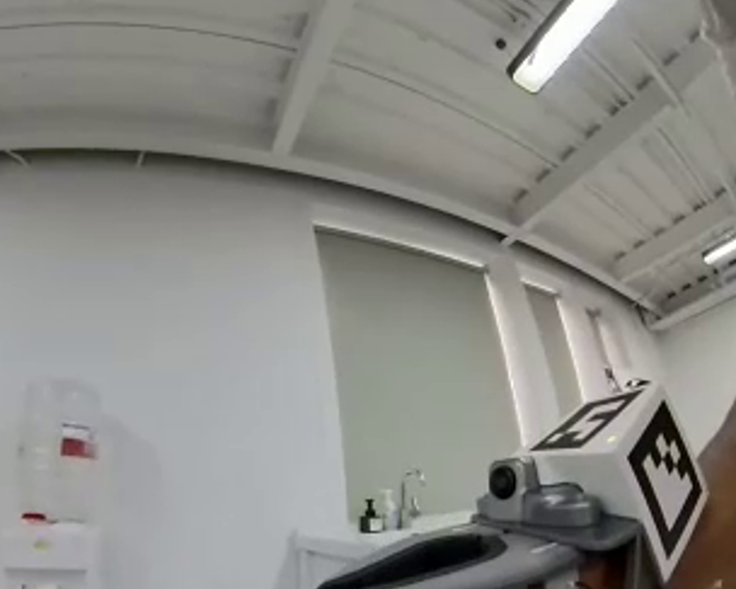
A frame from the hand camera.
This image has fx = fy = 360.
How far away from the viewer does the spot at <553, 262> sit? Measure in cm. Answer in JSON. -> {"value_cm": 368.2}
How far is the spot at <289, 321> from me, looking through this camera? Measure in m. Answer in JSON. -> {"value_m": 1.771}
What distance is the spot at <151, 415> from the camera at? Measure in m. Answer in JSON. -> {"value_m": 1.188}
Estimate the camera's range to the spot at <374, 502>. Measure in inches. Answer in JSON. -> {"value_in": 56.3}
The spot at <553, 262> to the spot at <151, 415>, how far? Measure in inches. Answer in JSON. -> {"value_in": 144.5}
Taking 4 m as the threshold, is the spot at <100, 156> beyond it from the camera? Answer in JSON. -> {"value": false}
